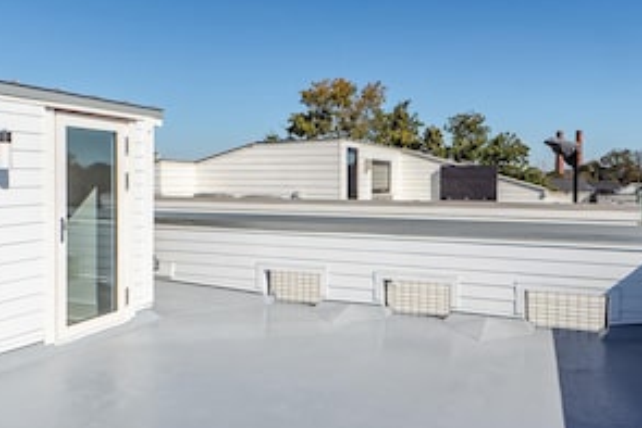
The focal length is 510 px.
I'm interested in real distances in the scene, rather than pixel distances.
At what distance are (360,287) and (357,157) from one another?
6.05m

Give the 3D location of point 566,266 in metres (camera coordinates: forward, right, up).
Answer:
(4.12, 2.06, -0.42)

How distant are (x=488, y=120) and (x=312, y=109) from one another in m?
7.47

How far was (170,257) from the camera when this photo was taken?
601 cm

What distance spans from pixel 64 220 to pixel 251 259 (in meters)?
1.95

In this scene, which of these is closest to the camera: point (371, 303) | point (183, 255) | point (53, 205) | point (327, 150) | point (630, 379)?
point (630, 379)

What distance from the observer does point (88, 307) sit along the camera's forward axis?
14.1ft

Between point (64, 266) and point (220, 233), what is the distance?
1.82 m

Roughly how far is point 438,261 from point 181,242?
2.93m

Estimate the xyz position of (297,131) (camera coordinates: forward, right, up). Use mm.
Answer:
(21595, -929, 3611)

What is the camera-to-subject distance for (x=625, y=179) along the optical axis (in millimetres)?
38940

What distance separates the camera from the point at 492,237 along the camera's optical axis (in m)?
4.32

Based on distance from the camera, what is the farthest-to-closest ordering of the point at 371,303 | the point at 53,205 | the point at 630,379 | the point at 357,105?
the point at 357,105
the point at 371,303
the point at 53,205
the point at 630,379

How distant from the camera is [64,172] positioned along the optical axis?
155 inches

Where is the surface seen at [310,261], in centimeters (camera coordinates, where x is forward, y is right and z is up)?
(511, -8, -45)

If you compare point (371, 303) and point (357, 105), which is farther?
point (357, 105)

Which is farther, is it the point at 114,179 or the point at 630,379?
the point at 114,179

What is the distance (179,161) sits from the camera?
11575 mm

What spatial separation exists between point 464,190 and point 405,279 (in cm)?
747

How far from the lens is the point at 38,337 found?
3912 mm

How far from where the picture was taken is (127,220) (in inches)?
175

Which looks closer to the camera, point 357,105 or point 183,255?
point 183,255

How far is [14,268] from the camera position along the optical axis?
373 centimetres
